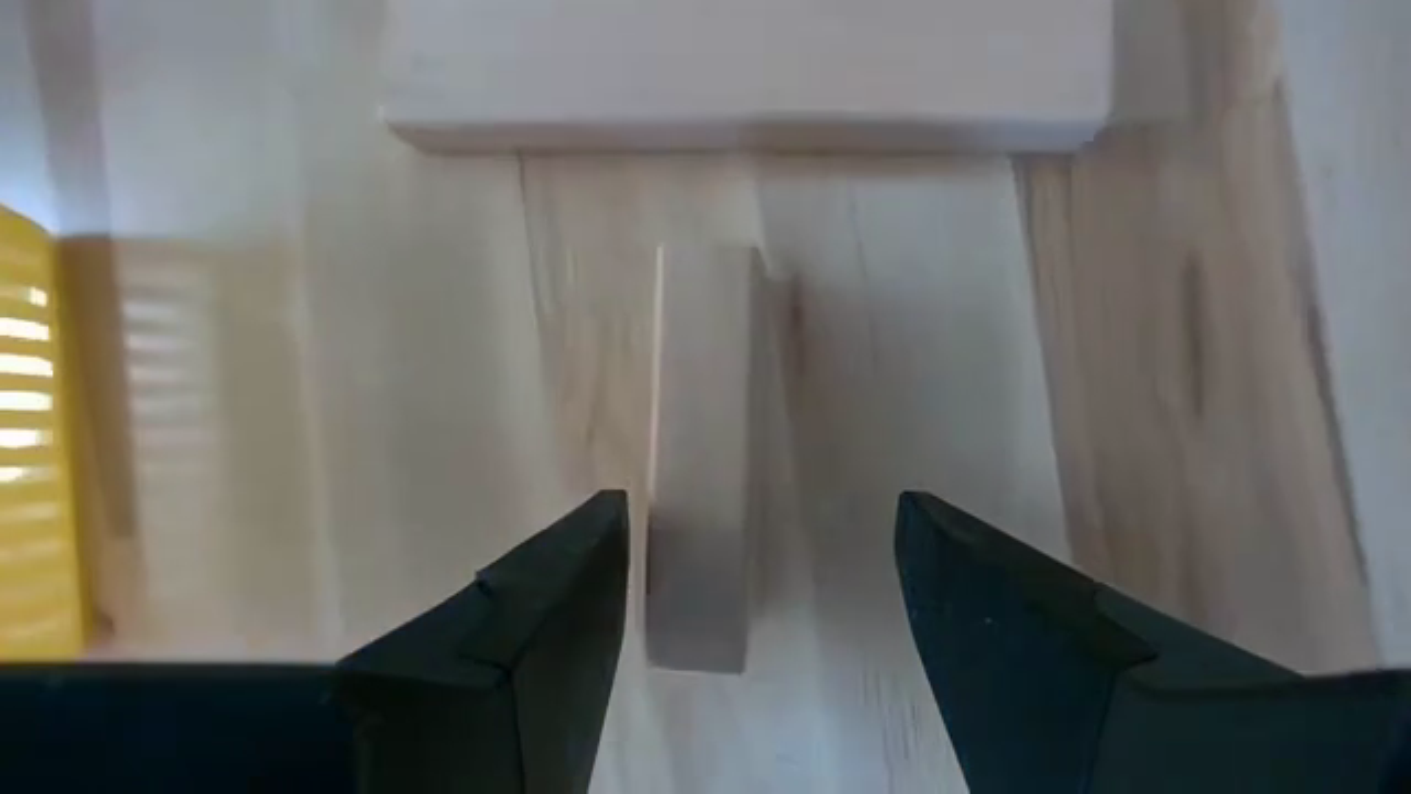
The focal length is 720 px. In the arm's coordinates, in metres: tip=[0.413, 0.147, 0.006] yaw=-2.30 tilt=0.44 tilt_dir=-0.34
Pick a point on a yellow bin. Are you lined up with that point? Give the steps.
Yellow bin: at (40, 576)
Spot straight below the gripper: (786, 517)
Error right in the picture ~ -0.139 m
Error up in the picture ~ -0.011 m
Picture right, in the arm's axes = (cos(yaw), sin(yaw)) = (cos(-2.30), sin(-2.30)) = (-0.666, -0.746)
Picture up, in the arm's axes = (-sin(yaw), cos(yaw)) = (0.746, -0.666)
Move = error right * picture right + error up * picture up = -0.139 * (-0.666, -0.746) + (-0.011) * (0.746, -0.666) = (0.084, 0.111) m
Goal = tip + move = (0.413, 0.147) + (0.084, 0.111) = (0.497, 0.258) m
Length of the move = sqrt(0.084**2 + 0.111**2) = 0.139 m
Lined up (within 0.02 m)? 0.139 >= 0.02, so no
